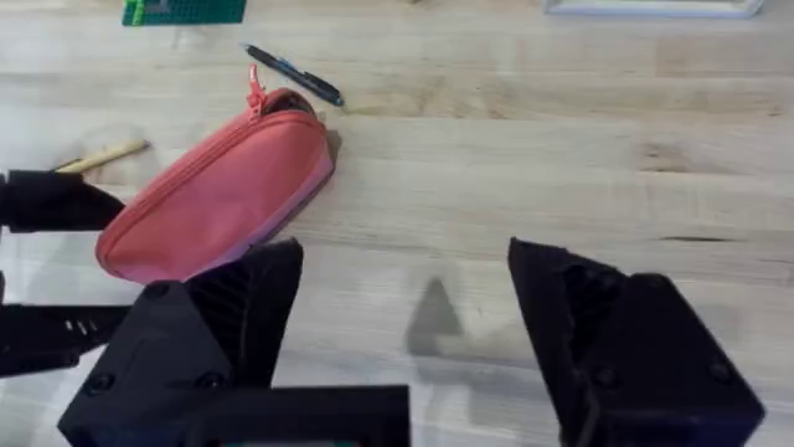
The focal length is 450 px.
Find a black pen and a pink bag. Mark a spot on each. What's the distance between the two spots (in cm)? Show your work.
Black pen: at (304, 78), depth ≈ 47.9 cm
Pink bag: at (225, 196), depth ≈ 38.7 cm
Offset in the image plane ≈ 13.7 cm
Depth offset = 47.9 - 38.7 = 9.2 cm
Total distance = sqrt(offset in the image plane^2 + depth offset^2) = sqrt(13.7^2 + 9.2^2) = 16.5 cm
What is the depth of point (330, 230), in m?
0.443
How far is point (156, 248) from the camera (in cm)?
38.8
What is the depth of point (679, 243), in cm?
38.1
